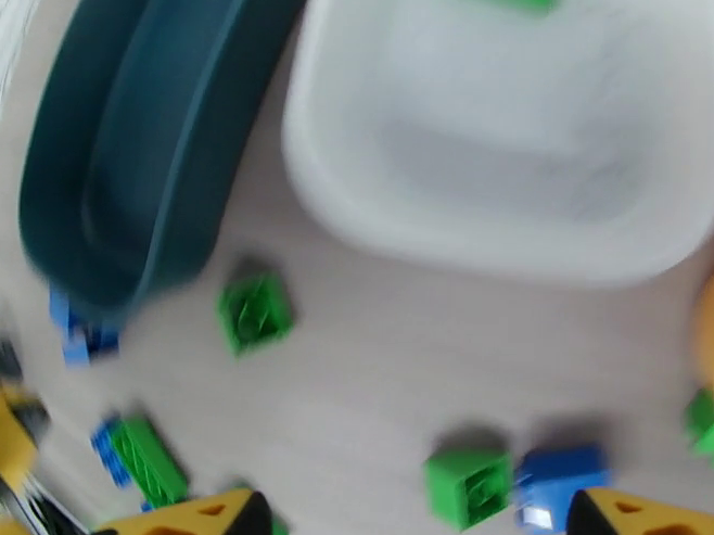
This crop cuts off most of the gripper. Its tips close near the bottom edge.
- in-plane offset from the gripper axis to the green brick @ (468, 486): 2 cm to the right, 9 cm down
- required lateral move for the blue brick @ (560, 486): right
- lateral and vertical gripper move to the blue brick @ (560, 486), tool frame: 6 cm to the right, 8 cm down
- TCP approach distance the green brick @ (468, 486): 8 cm
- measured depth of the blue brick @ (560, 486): 18 cm
